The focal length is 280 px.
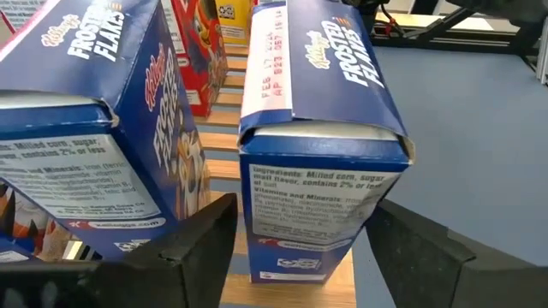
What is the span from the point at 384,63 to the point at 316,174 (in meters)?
0.607

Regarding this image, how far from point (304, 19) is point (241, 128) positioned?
0.160ft

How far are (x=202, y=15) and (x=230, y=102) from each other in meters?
0.073

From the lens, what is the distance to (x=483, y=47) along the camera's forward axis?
24.71 inches

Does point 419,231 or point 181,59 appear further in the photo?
point 181,59

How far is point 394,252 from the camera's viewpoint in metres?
0.082

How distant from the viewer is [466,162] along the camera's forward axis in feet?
1.408

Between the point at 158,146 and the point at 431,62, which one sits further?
the point at 431,62

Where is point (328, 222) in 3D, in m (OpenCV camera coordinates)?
(0.016, 0.020, 0.086)

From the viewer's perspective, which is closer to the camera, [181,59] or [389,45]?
[181,59]

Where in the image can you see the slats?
(336,275)

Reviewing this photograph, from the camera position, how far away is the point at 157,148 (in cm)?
9.3

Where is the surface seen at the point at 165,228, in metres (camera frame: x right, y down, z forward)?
(-0.043, 0.028, 0.108)

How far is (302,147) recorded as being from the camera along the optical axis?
62 millimetres

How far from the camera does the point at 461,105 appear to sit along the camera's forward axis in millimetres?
515

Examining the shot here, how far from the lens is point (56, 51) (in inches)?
2.88

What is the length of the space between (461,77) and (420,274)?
2.103 feet

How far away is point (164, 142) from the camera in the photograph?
0.335 ft
